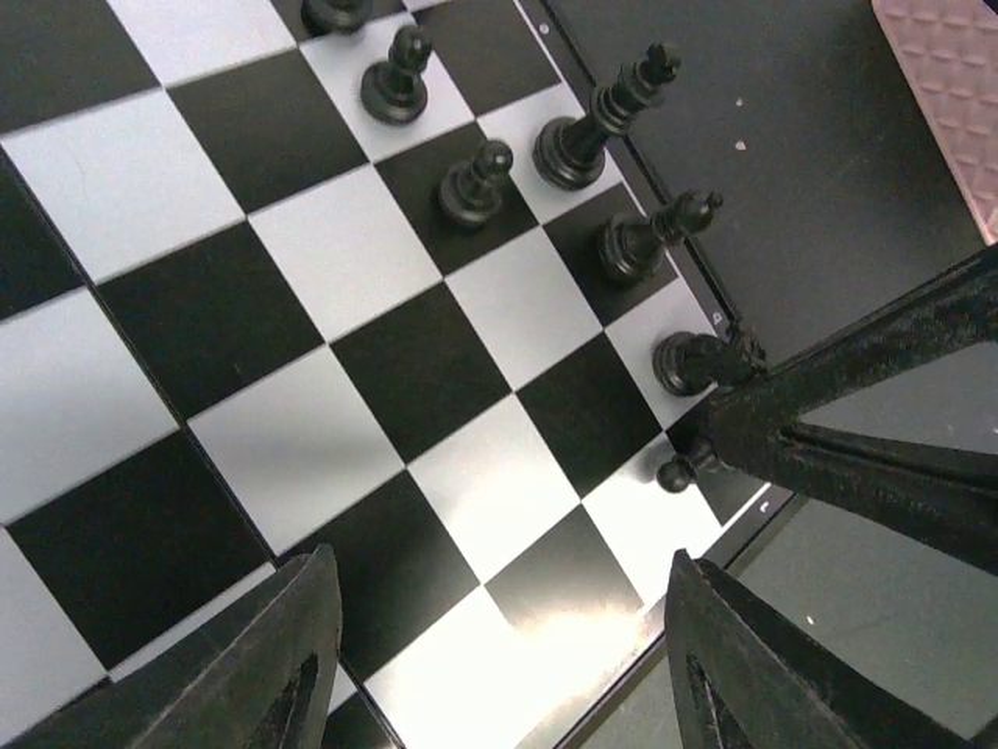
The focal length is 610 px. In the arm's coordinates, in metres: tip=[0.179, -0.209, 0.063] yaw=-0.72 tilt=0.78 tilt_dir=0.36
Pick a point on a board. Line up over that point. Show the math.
Board: pixel (265, 362)
Going straight down, the gripper lands at: (426, 568)
Offset right in the picture ≈ -0.036 m
Offset up in the picture ≈ 0.041 m
Picture right, in the arm's axes = (cos(yaw), sin(yaw)) = (cos(-0.72), sin(-0.72)) = (0.752, -0.659)
Picture up, in the arm's axes = (-sin(yaw), cos(yaw)) = (0.659, 0.752)
Move = offset right × picture right + offset up × picture up = -0.036 × (0.752, -0.659) + 0.041 × (0.659, 0.752) = (0.000, 0.055) m
Goal = tip + move = (0.179, -0.209) + (0.000, 0.055) = (0.179, -0.154) m
Distance to move = √(0.000² + 0.055²) = 0.055 m
Lined up before the move (within 0.02 m)? 0.055 ≥ 0.02, so no
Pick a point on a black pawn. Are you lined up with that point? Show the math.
Black pawn: pixel (393, 89)
Going straight down, the gripper lands at: (426, 568)
Offset right in the picture ≈ -0.015 m
Offset up in the picture ≈ 0.104 m
Picture right, in the arm's axes = (cos(yaw), sin(yaw)) = (cos(-0.72), sin(-0.72)) = (0.752, -0.659)
Picture up, in the arm's axes = (-sin(yaw), cos(yaw)) = (0.659, 0.752)
Move = offset right × picture right + offset up × picture up = -0.015 × (0.752, -0.659) + 0.104 × (0.659, 0.752) = (0.057, 0.088) m
Goal = tip + move = (0.179, -0.209) + (0.057, 0.088) = (0.236, -0.121) m
Distance to move = √(0.057² + 0.088²) = 0.105 m
Lined up (within 0.02 m)? 0.105 ≥ 0.02, so no
